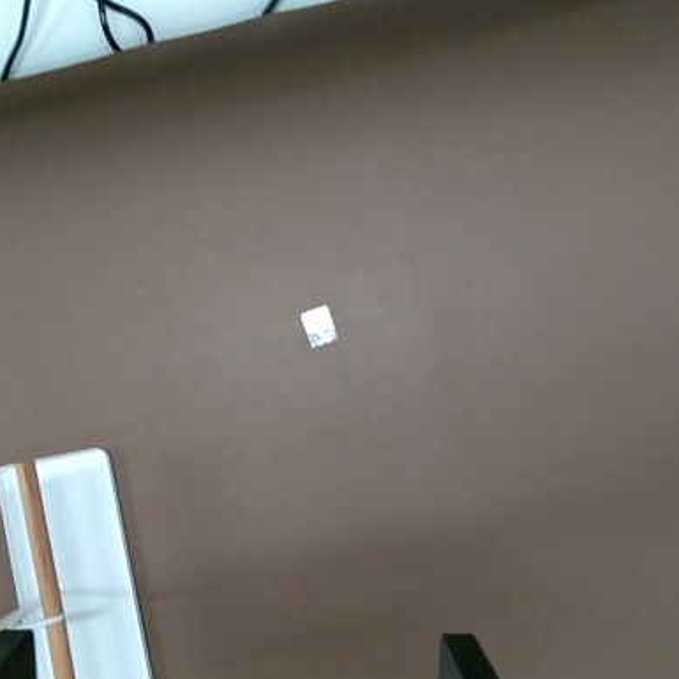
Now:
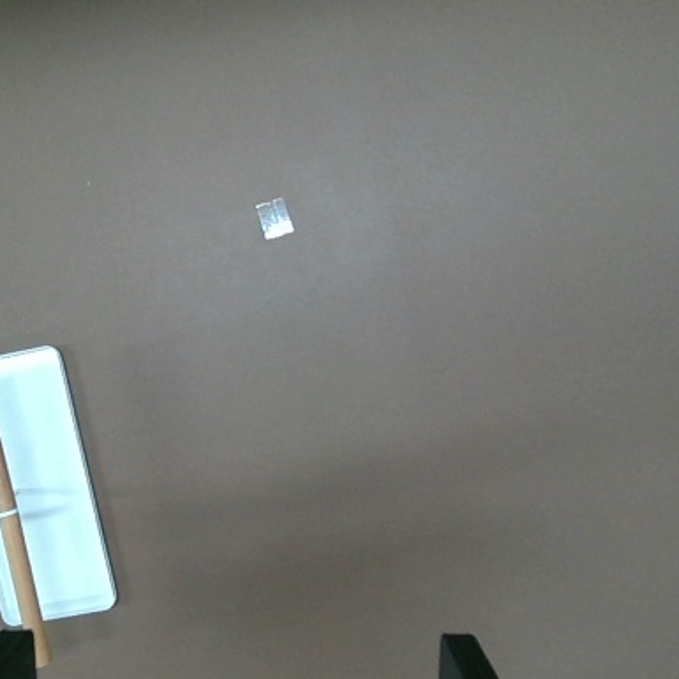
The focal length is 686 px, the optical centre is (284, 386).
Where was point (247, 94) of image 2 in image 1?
[293, 210]
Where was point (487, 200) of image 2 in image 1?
[527, 307]
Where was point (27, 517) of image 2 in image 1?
[72, 618]
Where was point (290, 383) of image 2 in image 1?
[333, 487]
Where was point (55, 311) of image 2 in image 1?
[105, 414]
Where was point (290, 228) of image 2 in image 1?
[333, 335]
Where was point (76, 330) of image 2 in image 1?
[125, 433]
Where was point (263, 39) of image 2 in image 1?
[308, 160]
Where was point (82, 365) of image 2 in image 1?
[129, 467]
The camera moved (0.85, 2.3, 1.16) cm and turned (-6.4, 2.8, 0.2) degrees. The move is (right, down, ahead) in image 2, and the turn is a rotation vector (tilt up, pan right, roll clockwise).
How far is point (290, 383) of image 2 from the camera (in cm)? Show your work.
Same point in image 1: (333, 487)
Lens distortion: small
Without the rotation = (333, 487) rotated by (6.4, -2.8, -0.2) degrees = (299, 409)
Disparity in y = 409 - 383 = 26 px
Pixels from centre = 409 - 386 = 23 px
Depth = (focal length * move down - pixels from centre * move ahead) / disparity = (686 * 2.3 - 23 * 1.16) / 26 = (1577.8 - 26.68) / 26 = 1551.12 / 26 = 59.7 cm
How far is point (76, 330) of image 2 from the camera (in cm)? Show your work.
Same point in image 1: (125, 433)
Lens distortion: small
Without the rotation = (125, 433) rotated by (6.4, -2.8, -0.2) degrees = (90, 357)
Disparity in y = 357 - 330 = 27 px
Pixels from centre = 357 - 386 = -29 px
Depth = (focal length * move down - pixels from centre * move ahead) / disparity = (686 * 2.3 - (-29) * 1.16) / 27 = (1577.8 - (-33.64)) / 27 = 1611.44 / 27 = 59.7 cm
